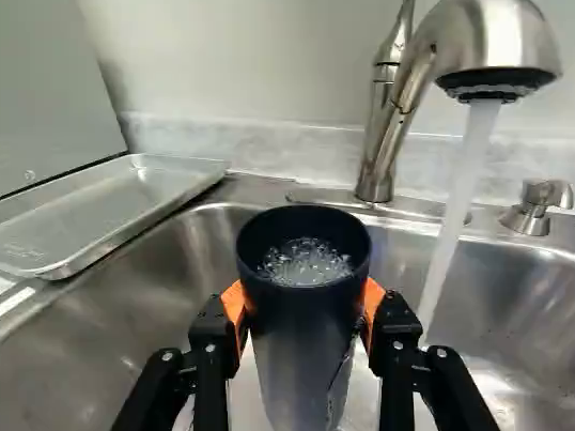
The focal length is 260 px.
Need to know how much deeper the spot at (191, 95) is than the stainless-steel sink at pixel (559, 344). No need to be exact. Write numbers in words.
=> twenty-four centimetres
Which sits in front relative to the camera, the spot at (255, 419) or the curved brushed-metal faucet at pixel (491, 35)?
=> the curved brushed-metal faucet at pixel (491, 35)
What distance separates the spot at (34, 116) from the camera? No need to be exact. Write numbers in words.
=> forty centimetres
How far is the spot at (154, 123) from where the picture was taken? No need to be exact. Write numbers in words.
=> fifty-three centimetres
